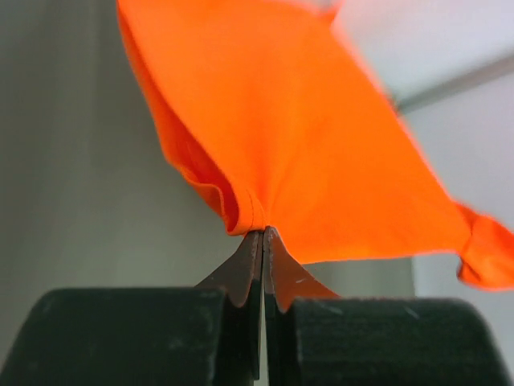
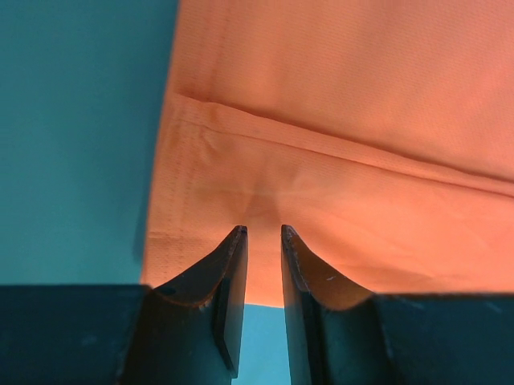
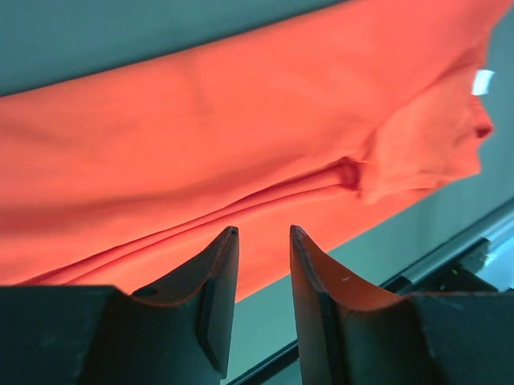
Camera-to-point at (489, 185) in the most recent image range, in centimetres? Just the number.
45.7
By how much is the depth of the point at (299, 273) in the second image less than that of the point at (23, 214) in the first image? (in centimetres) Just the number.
26.7
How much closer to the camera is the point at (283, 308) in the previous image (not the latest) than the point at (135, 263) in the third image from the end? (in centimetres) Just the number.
21.6
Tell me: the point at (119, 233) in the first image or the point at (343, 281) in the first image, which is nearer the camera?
point at (119, 233) in the first image
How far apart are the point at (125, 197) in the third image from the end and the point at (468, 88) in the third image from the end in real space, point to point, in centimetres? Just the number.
85.9
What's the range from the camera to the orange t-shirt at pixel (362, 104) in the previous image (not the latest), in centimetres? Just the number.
13.4
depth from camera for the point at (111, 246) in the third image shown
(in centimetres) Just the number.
21.0
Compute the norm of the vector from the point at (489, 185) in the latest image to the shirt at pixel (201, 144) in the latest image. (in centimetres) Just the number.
44.8
